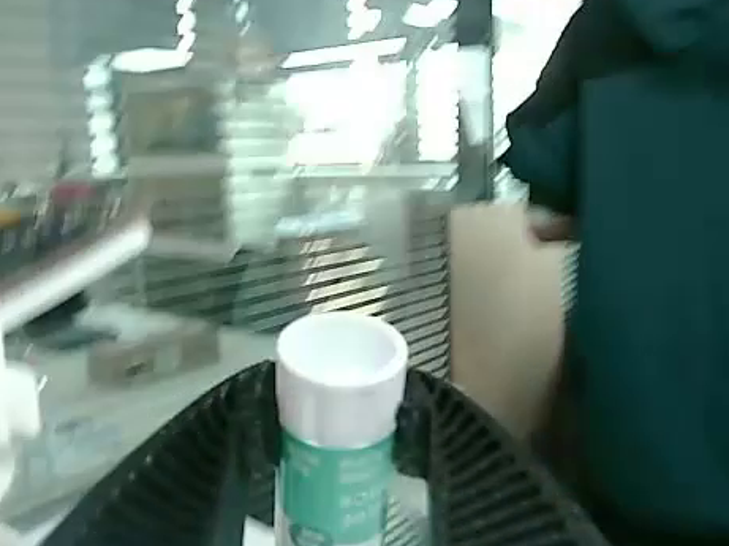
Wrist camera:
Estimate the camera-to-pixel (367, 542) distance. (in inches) 5 inches
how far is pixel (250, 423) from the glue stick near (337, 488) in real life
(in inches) 1 inch
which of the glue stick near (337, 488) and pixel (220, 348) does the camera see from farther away Pixel (220, 348)
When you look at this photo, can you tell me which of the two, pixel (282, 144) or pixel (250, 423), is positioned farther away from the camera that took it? Pixel (282, 144)
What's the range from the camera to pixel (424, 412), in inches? 5 inches
